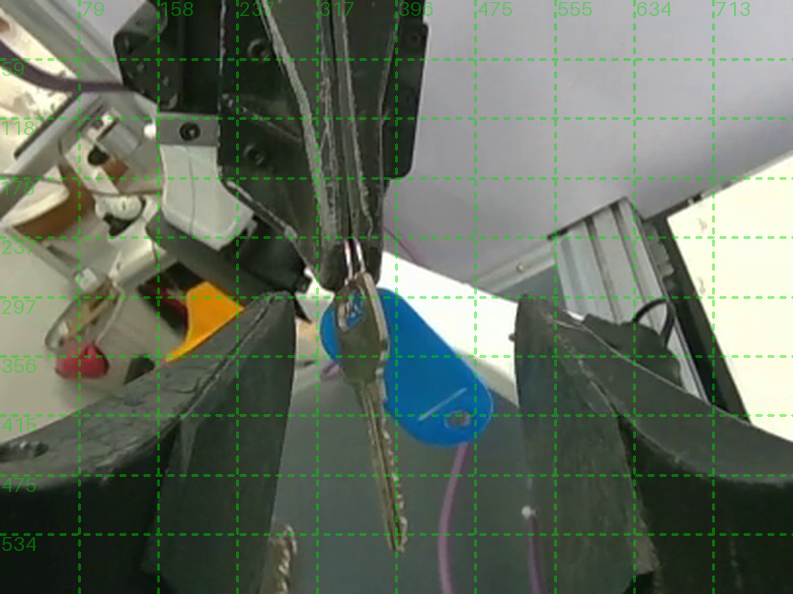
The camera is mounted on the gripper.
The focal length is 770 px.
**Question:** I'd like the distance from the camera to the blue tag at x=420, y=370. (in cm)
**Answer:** 17.7 cm

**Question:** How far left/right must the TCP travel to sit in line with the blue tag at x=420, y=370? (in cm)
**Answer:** 0.3 cm to the right

